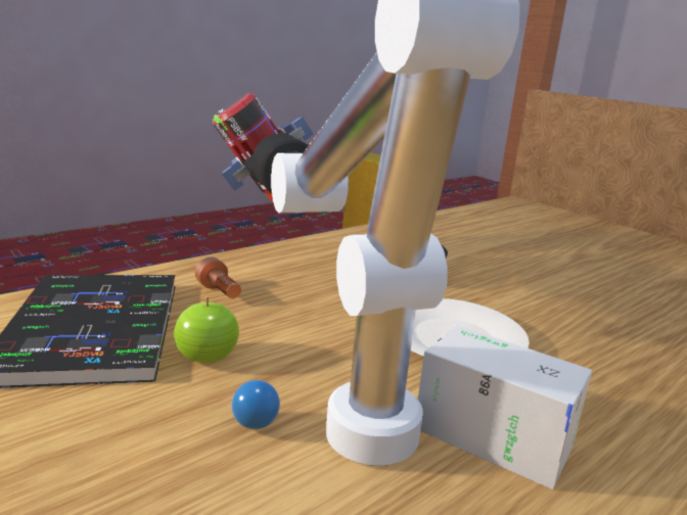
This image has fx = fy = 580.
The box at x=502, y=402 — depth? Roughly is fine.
about 18 inches
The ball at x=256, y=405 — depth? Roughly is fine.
about 18 inches
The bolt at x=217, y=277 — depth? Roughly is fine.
about 28 inches
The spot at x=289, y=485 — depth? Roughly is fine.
about 17 inches
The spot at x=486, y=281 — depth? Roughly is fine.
about 33 inches
